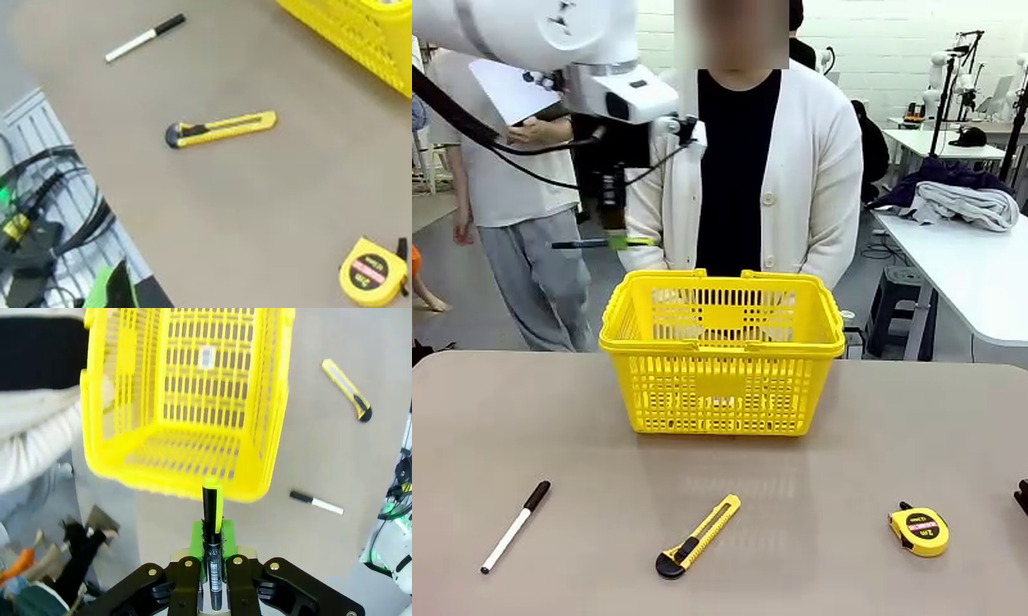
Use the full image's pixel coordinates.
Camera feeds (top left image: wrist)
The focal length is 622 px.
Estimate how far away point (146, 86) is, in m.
0.855
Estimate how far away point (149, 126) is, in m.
0.806
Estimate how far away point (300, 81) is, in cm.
78.6
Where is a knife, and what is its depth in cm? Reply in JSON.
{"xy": [221, 129], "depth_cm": 75.7}
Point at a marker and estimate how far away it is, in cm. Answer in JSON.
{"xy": [146, 38], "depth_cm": 91.0}
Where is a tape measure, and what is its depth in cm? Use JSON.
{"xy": [373, 271], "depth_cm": 57.7}
